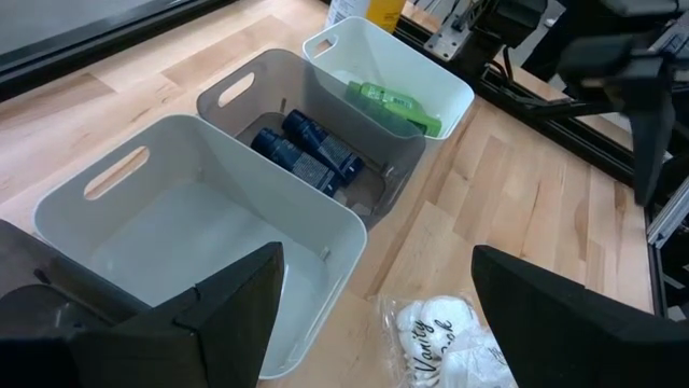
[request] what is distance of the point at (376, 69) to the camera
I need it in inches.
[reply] 19.7 in
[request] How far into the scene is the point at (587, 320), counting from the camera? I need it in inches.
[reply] 2.5 in
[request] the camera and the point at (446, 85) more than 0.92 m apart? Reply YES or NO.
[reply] NO
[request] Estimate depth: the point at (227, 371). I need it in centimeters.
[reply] 7.0 cm
